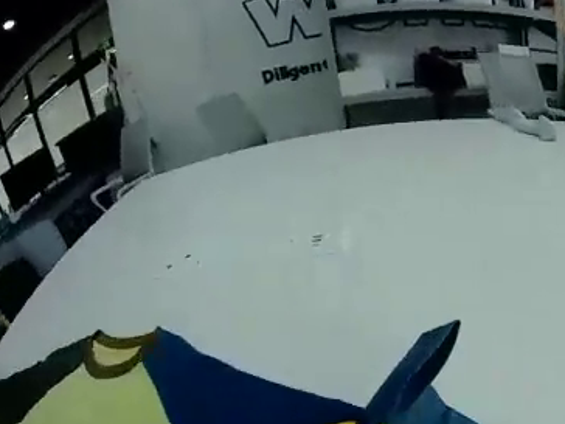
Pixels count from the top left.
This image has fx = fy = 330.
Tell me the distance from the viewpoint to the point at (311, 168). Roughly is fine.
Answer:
27 in
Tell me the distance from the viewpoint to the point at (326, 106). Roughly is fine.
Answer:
97 in
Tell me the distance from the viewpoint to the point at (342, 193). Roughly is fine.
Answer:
21 in
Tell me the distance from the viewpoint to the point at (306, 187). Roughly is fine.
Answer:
23 in
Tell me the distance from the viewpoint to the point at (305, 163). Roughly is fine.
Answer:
29 in
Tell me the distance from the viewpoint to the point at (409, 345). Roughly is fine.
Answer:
9 in
